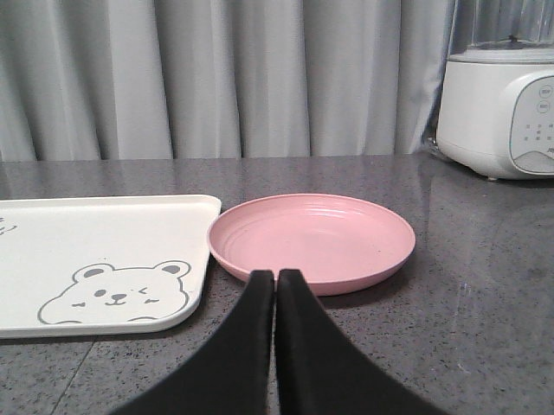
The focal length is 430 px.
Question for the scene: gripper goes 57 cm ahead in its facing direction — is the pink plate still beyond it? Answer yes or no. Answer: No.
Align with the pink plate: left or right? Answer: Right.
